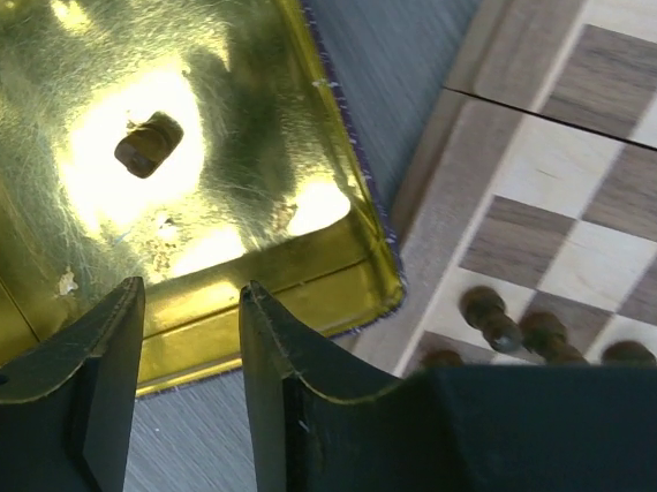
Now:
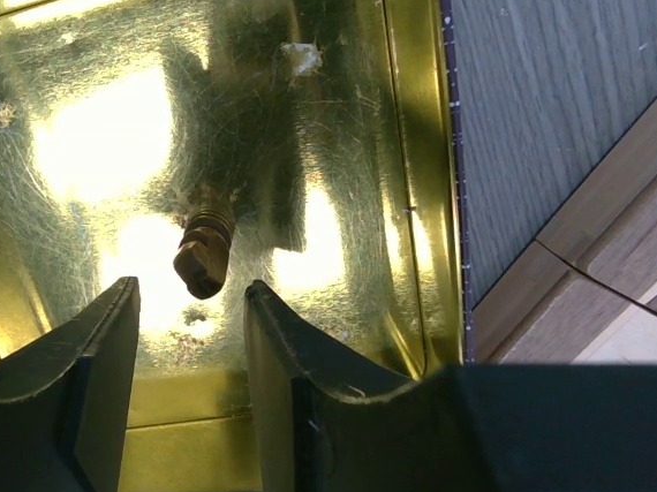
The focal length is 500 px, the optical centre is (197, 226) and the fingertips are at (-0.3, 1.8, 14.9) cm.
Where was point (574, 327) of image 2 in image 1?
[483, 148]
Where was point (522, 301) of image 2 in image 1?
[437, 139]
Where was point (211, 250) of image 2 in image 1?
[143, 139]
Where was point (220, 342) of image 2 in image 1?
[189, 242]
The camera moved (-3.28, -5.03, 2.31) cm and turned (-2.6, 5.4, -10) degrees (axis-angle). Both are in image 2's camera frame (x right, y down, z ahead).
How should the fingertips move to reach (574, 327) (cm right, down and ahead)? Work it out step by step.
Match in image 1: (483, 148)
Lens distortion: small
With the camera's turn undone = (483, 148) rotated by (2.6, -5.4, 10) degrees = (436, 174)
Shift in y = 174 - 327 = -153 px
Pixels from centre = 174 - 226 = -52 px
Depth = (focal length * move down - pixels from centre * move ahead) / shift = (500 * (-5.03) - (-52) * 2.31) / (-153) = (-2515 - (-120.12)) / (-153) = -2394.88 / (-153) = 15.7 cm
Right of the camera ~ 12.0 cm
Down from the camera ~ 3.2 cm
Offset = (right, down, depth) - fingertips = (12.0, 3.2, 15.7) - (-0.3, 1.8, 14.9) = (12.3, 1.4, 0.8) cm
Is that point where the fingertips would close? no
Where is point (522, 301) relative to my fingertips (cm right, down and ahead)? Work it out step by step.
Match in image 1: (437, 139)
Lens distortion: small
With the camera's turn undone = (437, 139) rotated by (2.6, -5.4, 10) degrees = (396, 157)
Shift in y = 157 - 301 = -144 px
Pixels from centre = 157 - 226 = -69 px
Depth = (focal length * move down - pixels from centre * move ahead) / shift = (500 * (-5.03) - (-69) * 2.31) / (-144) = (-2515 - (-159.39)) / (-144) = -2355.61 / (-144) = 16.4 cm
Right of the camera = (x - centre x) * depth / focal length = (522 - 197) * 16.4 / 500 = 10.7 cm
Down from the camera = (y - centre y) * depth / focal length = (301 - 226) * 16.4 / 500 = 2.5 cm
Offset = (right, down, depth) - fingertips = (10.7, 2.5, 16.4) - (-0.3, 1.8, 14.9) = (11.0, 0.7, 1.5) cm
Is that point where the fingertips would close? no
